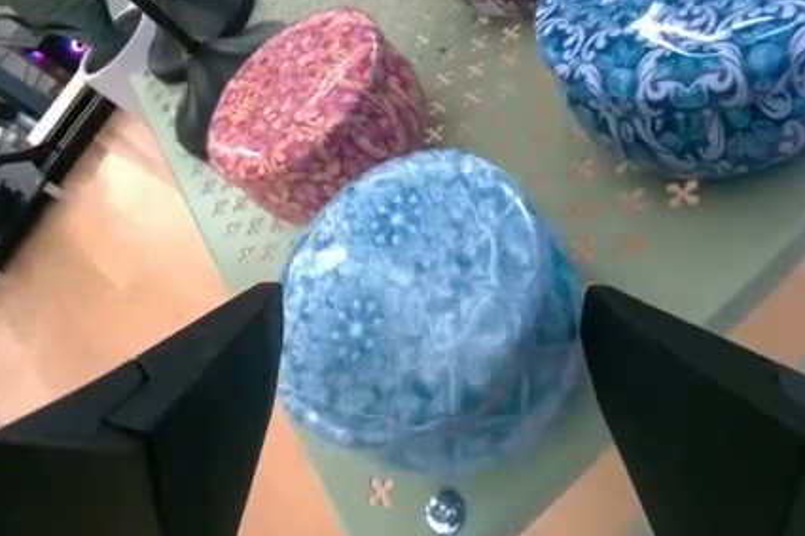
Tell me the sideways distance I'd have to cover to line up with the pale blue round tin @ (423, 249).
Just about 0.003 metres to the left.
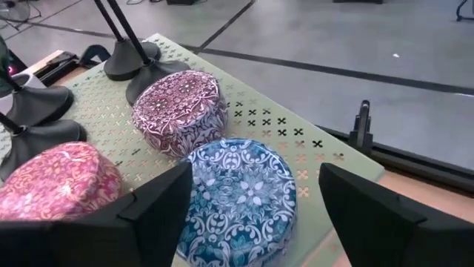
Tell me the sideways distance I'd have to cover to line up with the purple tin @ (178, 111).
Just about 0.046 metres to the left.
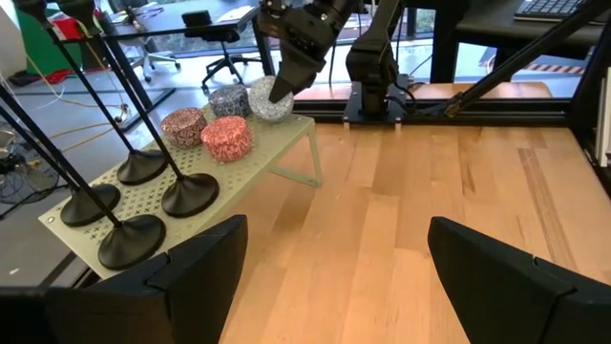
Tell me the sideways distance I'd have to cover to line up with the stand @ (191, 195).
Just about 0.145 metres to the left.
